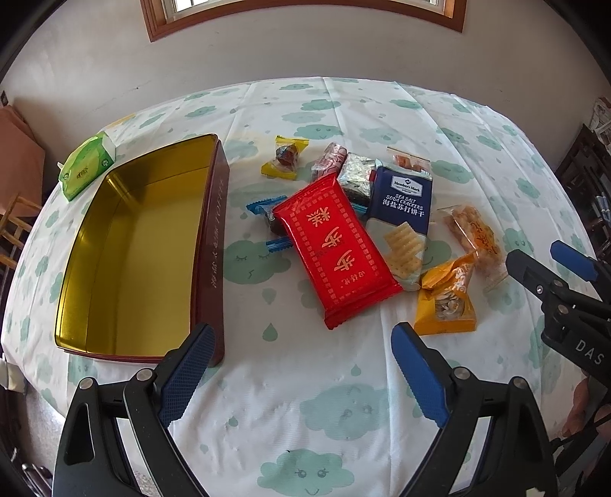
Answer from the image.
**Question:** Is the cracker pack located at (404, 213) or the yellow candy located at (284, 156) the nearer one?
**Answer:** the cracker pack

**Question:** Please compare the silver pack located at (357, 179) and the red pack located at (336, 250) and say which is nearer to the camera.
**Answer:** the red pack

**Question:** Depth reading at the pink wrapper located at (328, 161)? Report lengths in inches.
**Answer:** 8.5 in

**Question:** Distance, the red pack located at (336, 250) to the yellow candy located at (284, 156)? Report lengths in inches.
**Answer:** 5.4 in

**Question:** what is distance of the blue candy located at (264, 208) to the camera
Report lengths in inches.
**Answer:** 8.1 in

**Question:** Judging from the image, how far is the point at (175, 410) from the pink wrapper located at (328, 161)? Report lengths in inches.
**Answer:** 8.9 in

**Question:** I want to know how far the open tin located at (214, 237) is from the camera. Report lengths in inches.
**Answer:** 7.3 in

